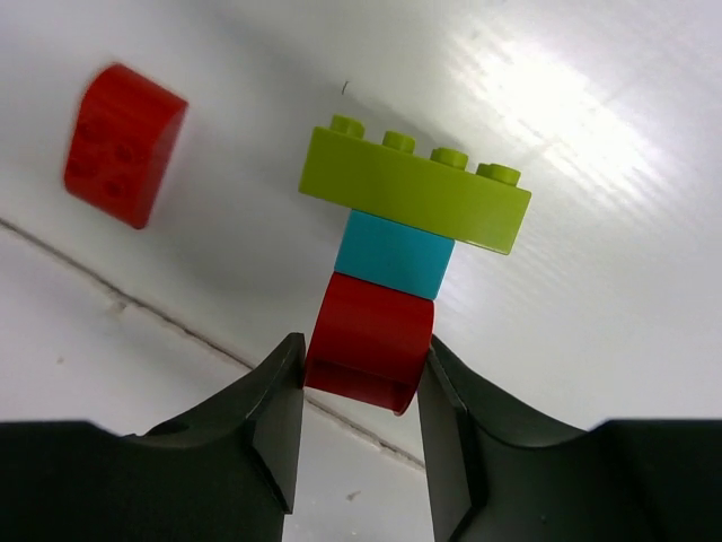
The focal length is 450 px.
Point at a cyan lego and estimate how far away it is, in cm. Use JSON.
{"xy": [392, 254], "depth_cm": 12.9}
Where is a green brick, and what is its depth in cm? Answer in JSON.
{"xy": [395, 185], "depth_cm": 12.4}
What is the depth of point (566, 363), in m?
0.214
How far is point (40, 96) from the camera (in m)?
0.184
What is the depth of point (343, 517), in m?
0.270
